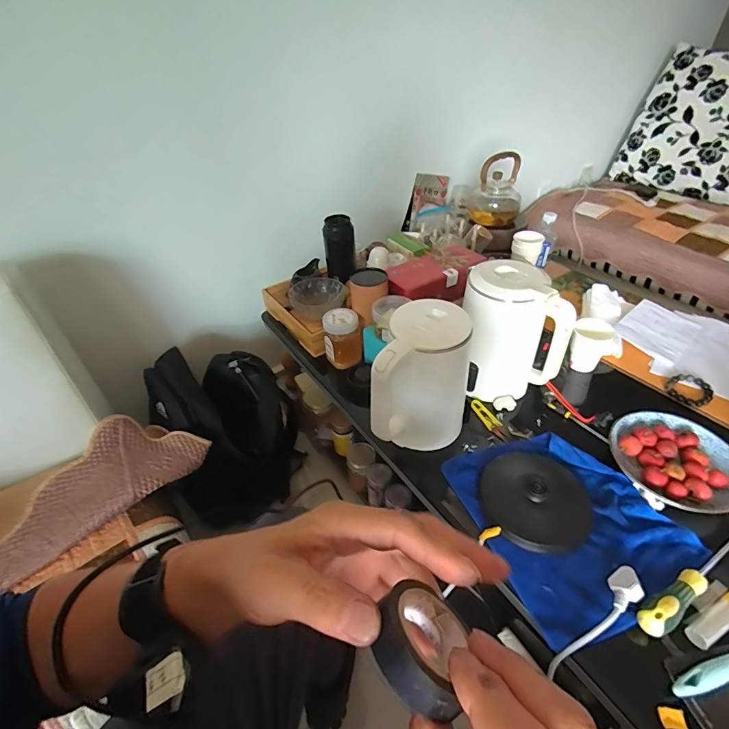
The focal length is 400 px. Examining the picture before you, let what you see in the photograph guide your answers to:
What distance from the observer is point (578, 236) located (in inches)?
56.67

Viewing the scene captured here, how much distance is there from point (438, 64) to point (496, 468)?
111.3 centimetres

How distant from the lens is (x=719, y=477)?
1.852ft

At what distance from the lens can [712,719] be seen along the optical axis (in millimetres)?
403

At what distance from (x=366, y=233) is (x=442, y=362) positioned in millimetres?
789

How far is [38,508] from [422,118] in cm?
131.4

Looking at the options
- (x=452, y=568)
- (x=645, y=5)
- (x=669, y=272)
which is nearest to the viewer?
(x=452, y=568)

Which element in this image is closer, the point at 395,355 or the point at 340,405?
the point at 395,355

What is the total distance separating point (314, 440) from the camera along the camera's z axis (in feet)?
3.384

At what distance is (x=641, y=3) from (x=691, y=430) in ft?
5.421

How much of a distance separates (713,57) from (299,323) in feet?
6.059

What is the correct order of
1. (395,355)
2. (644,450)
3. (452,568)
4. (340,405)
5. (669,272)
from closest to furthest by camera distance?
(452,568) < (395,355) < (644,450) < (340,405) < (669,272)

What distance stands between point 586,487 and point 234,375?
0.701 meters

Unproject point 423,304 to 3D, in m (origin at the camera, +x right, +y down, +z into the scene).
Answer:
(0.087, -0.089, 0.595)

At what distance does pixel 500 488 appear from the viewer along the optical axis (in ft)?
1.902

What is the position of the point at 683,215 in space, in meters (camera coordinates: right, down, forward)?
(1.130, -0.528, 1.418)

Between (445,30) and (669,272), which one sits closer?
(445,30)

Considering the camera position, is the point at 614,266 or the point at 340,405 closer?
the point at 340,405

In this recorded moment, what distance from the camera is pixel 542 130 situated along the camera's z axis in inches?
60.07

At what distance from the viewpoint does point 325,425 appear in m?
1.058

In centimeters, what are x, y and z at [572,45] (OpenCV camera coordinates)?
(71.3, -109.4, 137.3)

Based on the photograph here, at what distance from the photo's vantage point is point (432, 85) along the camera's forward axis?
114.2 cm

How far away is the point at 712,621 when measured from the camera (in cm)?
45.5
